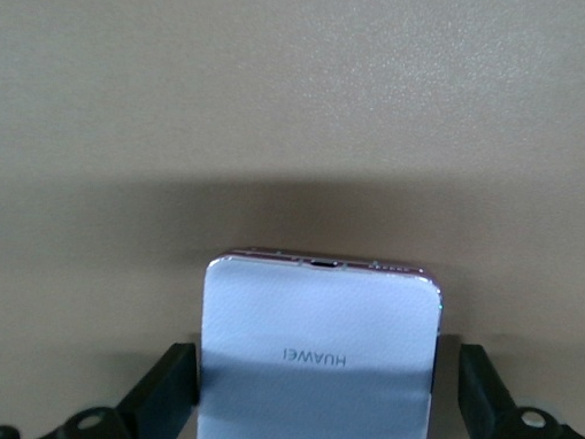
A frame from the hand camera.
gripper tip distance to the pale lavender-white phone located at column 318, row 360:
1.1 inches
